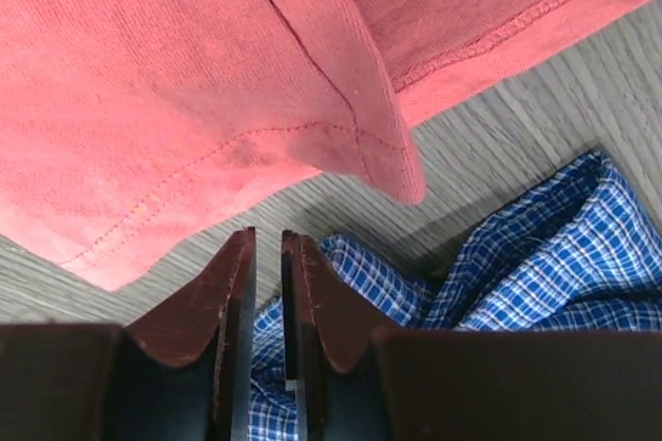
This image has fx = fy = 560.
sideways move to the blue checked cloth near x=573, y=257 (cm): right by 9.8
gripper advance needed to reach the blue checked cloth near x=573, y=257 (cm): 1.6
